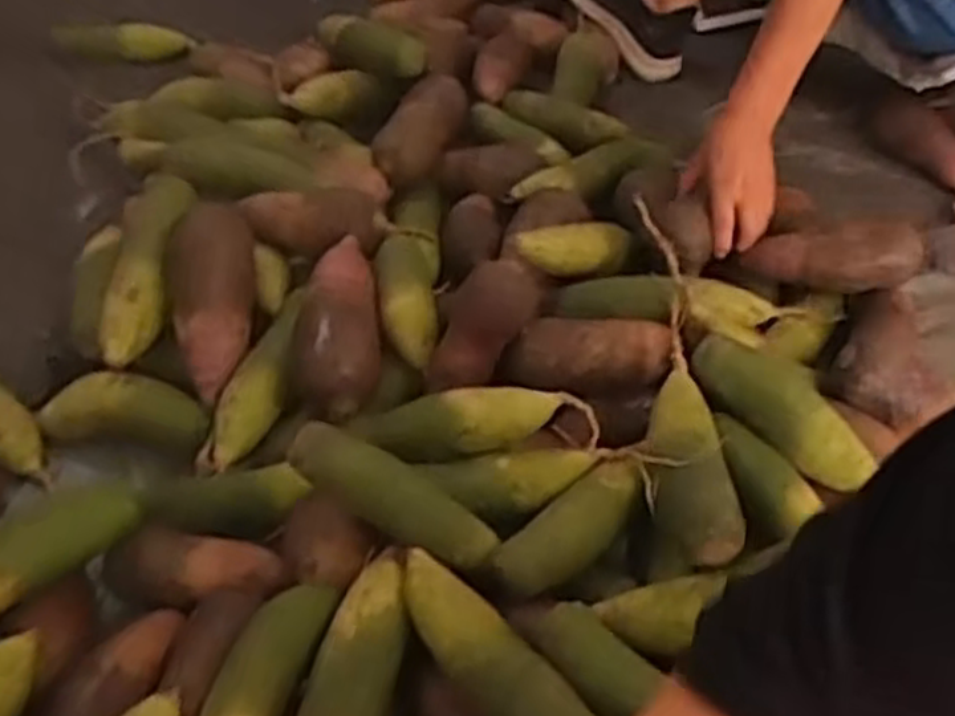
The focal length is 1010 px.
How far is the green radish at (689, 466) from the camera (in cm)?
79.7
